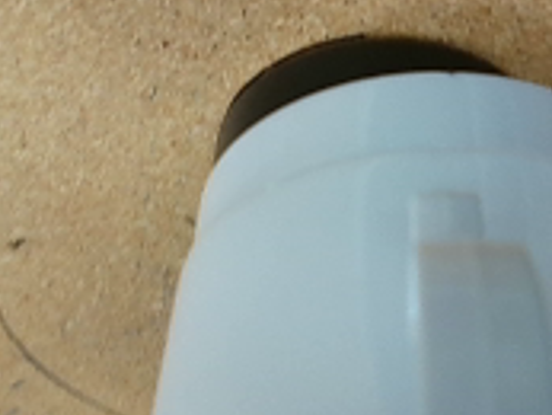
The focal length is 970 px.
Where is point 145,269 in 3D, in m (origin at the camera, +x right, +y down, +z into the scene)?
(-0.054, 0.026, 0.416)

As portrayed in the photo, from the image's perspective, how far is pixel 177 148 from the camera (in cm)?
35.5

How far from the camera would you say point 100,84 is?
0.332m

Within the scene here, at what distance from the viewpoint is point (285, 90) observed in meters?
0.306

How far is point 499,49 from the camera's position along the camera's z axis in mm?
310

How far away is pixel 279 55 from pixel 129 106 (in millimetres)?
57

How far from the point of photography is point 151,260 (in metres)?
0.410

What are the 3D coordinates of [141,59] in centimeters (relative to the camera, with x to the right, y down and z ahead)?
(-4.3, -4.8, 32.2)

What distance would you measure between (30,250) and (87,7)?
13.4cm

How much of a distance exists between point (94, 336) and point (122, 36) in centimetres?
18.7

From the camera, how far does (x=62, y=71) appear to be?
1.076ft

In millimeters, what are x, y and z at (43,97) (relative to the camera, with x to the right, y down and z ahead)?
(-78, -37, 338)

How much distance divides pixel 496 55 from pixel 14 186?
0.605 feet

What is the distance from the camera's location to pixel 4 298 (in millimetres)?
436

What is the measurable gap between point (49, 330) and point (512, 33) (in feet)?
0.844

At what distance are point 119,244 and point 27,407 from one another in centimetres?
15.6

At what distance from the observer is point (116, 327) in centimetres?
45.2

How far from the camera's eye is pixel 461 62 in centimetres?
30.5
